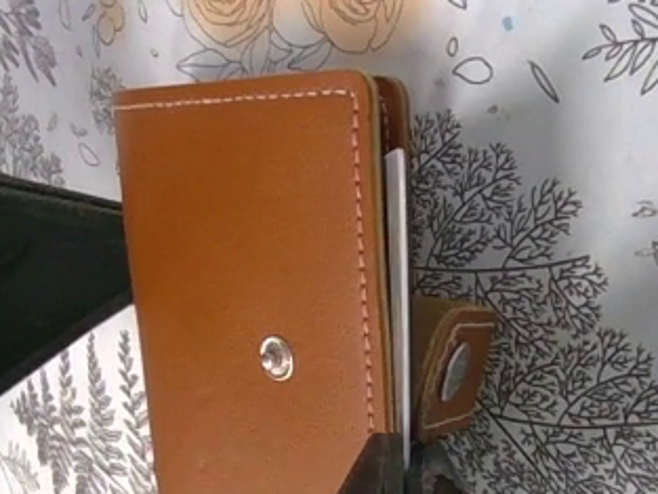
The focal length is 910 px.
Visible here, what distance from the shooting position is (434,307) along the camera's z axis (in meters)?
0.16

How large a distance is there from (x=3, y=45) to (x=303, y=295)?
6.74 inches

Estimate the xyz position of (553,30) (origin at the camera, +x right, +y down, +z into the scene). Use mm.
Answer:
(37, -35, 150)

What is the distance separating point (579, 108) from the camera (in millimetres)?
148

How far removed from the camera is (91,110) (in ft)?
0.85

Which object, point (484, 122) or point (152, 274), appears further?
point (152, 274)

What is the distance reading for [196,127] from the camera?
180mm

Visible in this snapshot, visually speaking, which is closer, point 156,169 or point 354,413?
point 354,413

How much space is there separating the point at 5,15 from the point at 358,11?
14.8 cm

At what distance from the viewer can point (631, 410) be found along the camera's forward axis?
14.6 cm

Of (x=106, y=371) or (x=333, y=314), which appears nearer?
(x=333, y=314)

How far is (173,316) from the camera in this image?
0.633ft

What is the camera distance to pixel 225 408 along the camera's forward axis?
18.4 centimetres

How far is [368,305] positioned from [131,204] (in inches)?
2.65

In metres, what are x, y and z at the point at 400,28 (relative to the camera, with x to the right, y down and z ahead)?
(0.014, -0.040, 0.174)

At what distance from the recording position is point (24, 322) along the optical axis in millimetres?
208

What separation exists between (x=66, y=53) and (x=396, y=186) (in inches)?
5.73

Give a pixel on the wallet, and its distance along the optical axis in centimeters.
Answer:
(253, 335), 17.6 centimeters
